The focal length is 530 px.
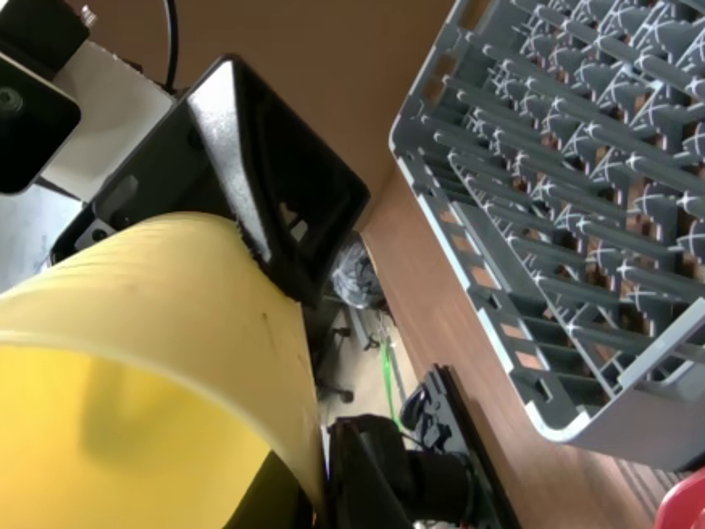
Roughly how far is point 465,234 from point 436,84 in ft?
0.76

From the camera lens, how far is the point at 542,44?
55.2 cm

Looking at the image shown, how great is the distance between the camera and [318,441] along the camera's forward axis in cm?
8.4

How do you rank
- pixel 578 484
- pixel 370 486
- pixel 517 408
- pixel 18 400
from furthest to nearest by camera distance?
pixel 517 408, pixel 578 484, pixel 18 400, pixel 370 486

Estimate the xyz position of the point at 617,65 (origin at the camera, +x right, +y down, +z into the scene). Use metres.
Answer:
(0.231, -0.175, 0.468)

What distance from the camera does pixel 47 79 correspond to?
152mm

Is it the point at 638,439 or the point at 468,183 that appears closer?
the point at 638,439

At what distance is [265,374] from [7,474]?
6.4 centimetres

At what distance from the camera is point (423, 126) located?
65.9cm

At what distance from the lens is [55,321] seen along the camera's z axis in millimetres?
66

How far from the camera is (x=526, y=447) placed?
498mm

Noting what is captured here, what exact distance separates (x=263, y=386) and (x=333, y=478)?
16mm

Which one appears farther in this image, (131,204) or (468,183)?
(468,183)

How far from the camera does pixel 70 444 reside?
0.11 meters

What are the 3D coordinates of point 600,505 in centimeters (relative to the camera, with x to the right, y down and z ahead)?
(19.1, 18.6, 41.7)

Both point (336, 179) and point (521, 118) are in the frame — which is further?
point (521, 118)

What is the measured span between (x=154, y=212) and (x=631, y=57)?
1.433ft

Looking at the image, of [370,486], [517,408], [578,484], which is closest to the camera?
[370,486]

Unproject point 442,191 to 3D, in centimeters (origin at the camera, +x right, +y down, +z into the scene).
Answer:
(10.1, -8.3, 59.6)

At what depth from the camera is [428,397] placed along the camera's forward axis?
24.78 inches

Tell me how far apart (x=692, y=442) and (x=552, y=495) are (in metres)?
0.15

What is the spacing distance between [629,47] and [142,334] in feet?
1.65

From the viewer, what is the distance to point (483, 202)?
0.57 metres
